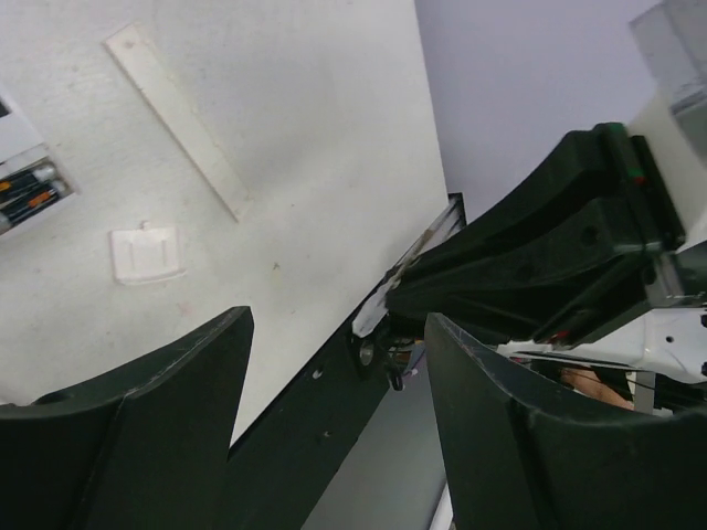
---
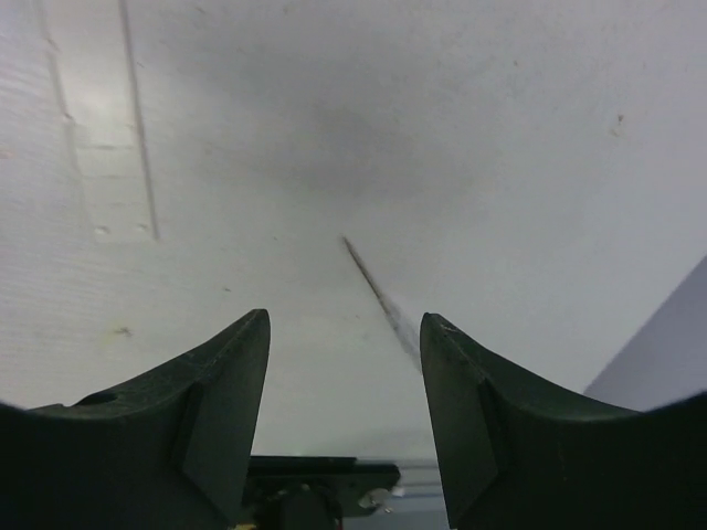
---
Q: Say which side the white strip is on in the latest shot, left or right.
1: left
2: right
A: 1
